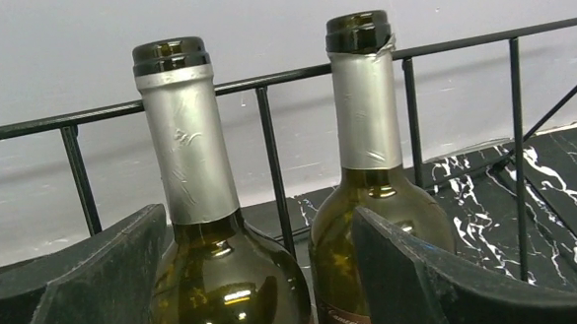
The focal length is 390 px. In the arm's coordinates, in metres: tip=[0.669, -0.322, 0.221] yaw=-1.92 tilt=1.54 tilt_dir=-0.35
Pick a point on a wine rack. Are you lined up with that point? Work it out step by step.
Wine rack: pixel (67, 123)
Spot straight below the gripper: (253, 234)
Gap right in the image ≈ -0.078 m
Gap up in the image ≈ 0.031 m
Image right, in the arm's axes = (cos(yaw), sin(yaw)) = (cos(-1.92), sin(-1.92)) = (-0.342, -0.940)
Image up, in the arm's axes = (-sin(yaw), cos(yaw)) = (0.940, -0.342)
Move = gap right · image right + gap up · image up = -0.078 · (-0.342, -0.940) + 0.031 · (0.940, -0.342) = (0.056, 0.063) m
Target = tip + move = (0.669, -0.322) + (0.056, 0.063) = (0.725, -0.259) m
Length of the move = √(0.056² + 0.063²) = 0.084 m
Lined up (within 0.02 m)? 0.084 ≥ 0.02, so no
